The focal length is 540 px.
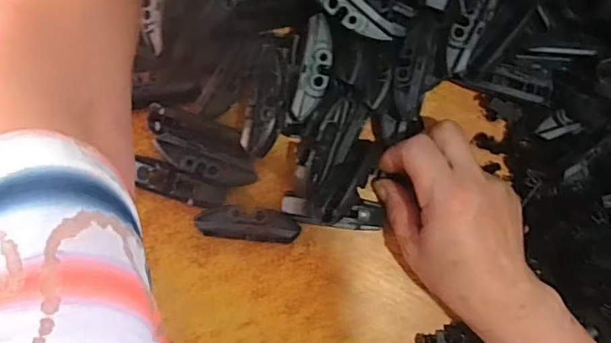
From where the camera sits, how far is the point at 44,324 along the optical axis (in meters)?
0.178

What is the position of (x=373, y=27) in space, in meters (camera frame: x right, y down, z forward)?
(0.044, -0.093, 0.349)

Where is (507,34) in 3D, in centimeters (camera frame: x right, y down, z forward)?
(13.8, -9.4, 37.3)

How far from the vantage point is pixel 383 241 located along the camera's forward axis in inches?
15.47

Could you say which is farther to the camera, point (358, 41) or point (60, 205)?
point (358, 41)

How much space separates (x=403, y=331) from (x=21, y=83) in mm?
296

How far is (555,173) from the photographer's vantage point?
0.383m

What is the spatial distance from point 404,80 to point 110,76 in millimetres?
189

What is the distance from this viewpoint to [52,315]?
180mm

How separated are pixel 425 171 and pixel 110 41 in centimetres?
19.5

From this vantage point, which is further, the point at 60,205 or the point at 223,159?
the point at 223,159

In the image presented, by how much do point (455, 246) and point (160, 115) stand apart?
0.211 metres

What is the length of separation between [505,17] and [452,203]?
5.72 inches

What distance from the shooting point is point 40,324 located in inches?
6.98

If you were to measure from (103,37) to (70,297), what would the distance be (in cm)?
13.3

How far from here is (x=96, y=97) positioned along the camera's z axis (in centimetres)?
25.7

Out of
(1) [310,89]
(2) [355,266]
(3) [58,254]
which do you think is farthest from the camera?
(2) [355,266]

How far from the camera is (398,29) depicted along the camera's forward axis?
36.9 cm

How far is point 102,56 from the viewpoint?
0.859ft

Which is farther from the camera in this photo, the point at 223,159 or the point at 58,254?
the point at 223,159

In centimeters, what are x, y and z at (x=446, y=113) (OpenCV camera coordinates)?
(10.5, -4.3, 40.2)

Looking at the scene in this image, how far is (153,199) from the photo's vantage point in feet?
1.249

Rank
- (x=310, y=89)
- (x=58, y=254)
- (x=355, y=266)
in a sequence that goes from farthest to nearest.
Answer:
(x=355, y=266) > (x=310, y=89) > (x=58, y=254)
